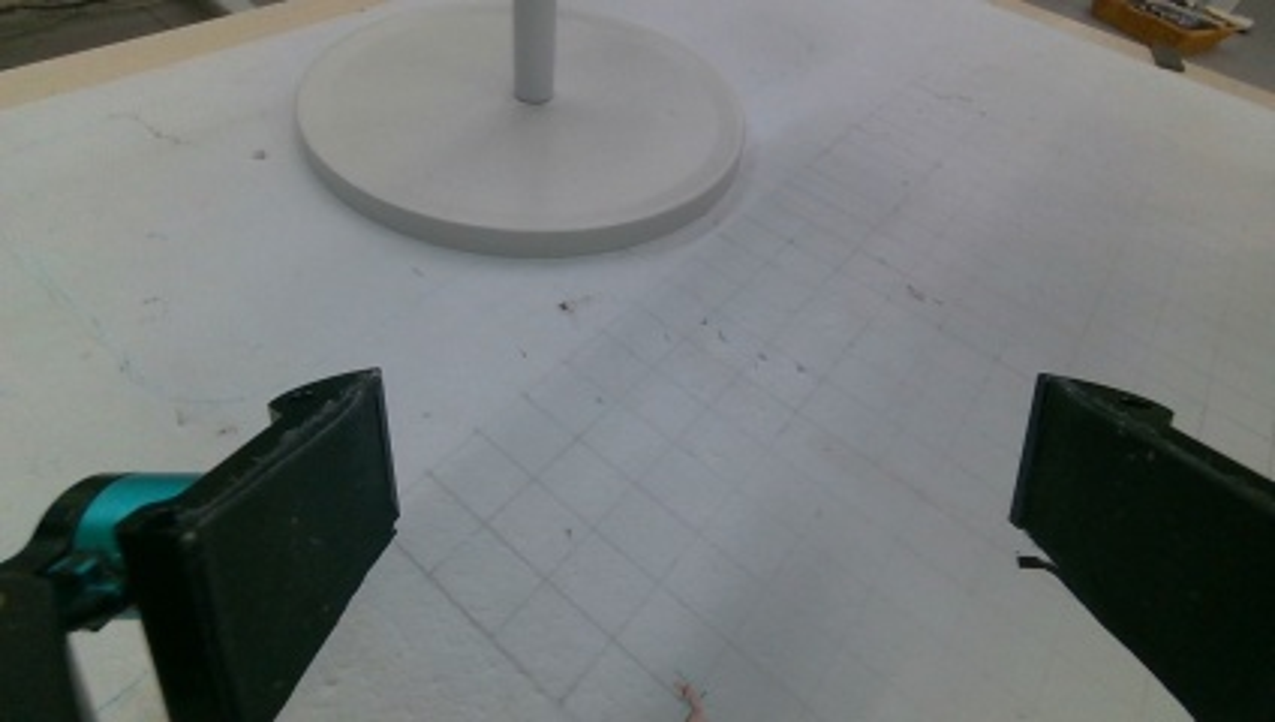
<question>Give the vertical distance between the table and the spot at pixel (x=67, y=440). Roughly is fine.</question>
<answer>0.00 m</answer>
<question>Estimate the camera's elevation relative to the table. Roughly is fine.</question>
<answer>0.17 m</answer>
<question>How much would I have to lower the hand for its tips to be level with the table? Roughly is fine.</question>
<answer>0.08 m</answer>
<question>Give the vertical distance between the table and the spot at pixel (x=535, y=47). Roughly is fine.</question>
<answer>0.04 m</answer>
